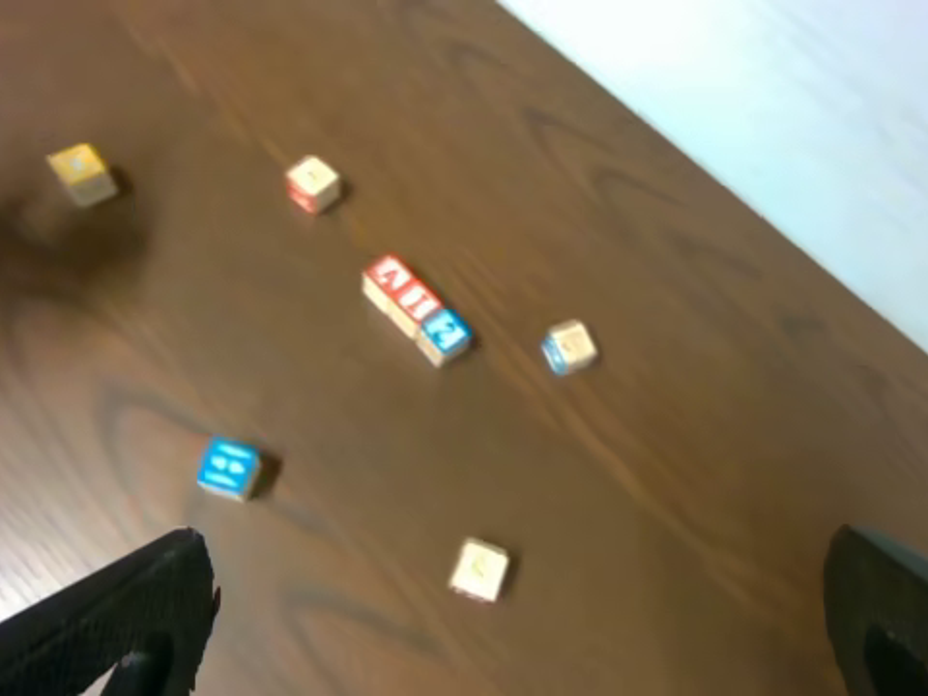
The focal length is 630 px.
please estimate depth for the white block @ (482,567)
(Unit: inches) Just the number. 16.9
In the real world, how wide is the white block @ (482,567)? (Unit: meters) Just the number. 0.032
